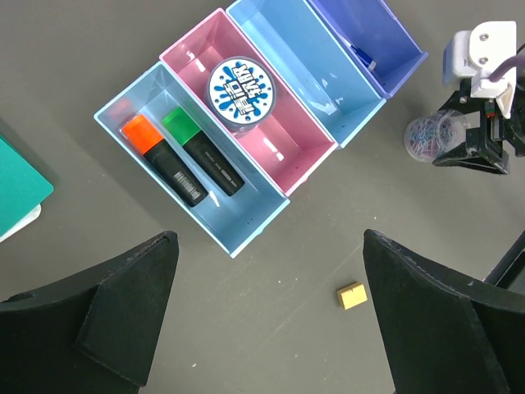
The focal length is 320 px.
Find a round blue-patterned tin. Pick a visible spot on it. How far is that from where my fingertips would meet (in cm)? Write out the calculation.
Where the fingertips would meet: at (268, 238), depth ≈ 14.9 cm
Round blue-patterned tin: at (241, 89), depth ≈ 28.8 cm
Ahead = object depth - fingertip depth = 28.8 - 14.9 = 13.9 cm
Right of the fingertips ≈ -2.4 cm
Down from the fingertips ≈ -11.6 cm
Total distance = √(ahead² + right² + down²) = √(13.9² + (-2.4)² + (-11.6)²) = 18.3 cm
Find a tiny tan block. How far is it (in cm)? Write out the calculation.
Pixel: (353, 295)
Opposite edges: (348, 286), (356, 305)
Size in the image = √((356 - 348)² + (305 - 286)²) = 21 px
Physical size ≈ 2.6 cm
Depth = focal length × physical size / size in the image = 320 × 2.6 / 21 = 39.6 cm
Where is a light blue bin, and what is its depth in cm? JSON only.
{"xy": [247, 237], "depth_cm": 29.1}
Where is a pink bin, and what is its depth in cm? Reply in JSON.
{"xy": [296, 139], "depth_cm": 36.6}
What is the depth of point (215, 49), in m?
0.347
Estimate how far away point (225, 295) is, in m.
0.359
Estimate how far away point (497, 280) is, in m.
0.476
